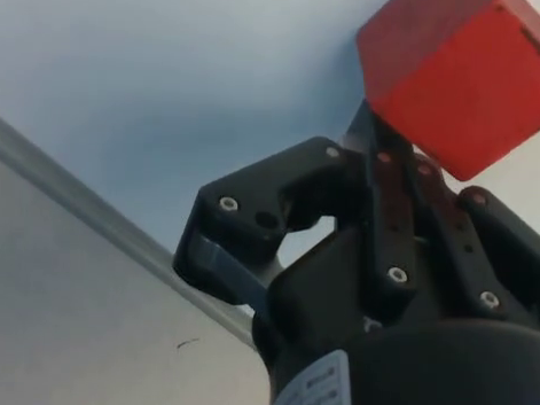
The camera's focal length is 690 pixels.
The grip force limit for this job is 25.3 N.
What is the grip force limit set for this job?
The grip force limit is 25.3 N.
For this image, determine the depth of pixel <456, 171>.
23.0 cm.
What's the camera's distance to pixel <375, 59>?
24.4 cm.
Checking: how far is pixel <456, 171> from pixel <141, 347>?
24.8 cm.
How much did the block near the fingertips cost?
Can't tell from the photo.
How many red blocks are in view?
There is one red block in view.
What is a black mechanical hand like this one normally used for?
It is normally used for gripping and moving objects.
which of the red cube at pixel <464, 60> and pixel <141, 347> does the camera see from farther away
Pixel <141, 347>.
